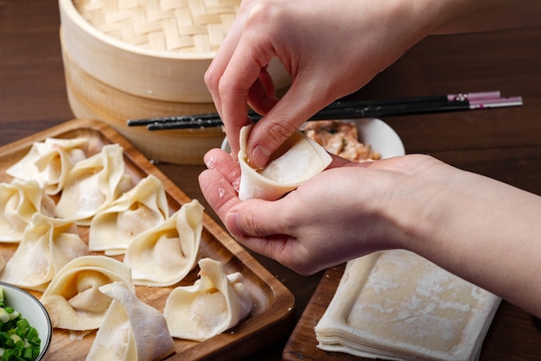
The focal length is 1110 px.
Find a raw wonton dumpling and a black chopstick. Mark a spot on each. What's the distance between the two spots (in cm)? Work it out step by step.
Raw wonton dumpling: at (281, 167), depth ~ 61.1 cm
Black chopstick: at (355, 108), depth ~ 73.4 cm
Offset across the image ~ 6.5 cm
Depth offset = 73.4 - 61.1 = 12.3 cm
Total distance = sqrt(offset across the image**2 + depth offset**2) = sqrt(6.5**2 + 12.3**2) = 13.9 cm
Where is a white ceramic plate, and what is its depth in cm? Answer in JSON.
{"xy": [370, 136], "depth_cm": 74.8}
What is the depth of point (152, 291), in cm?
66.2
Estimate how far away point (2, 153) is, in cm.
76.1
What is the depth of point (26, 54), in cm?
89.1
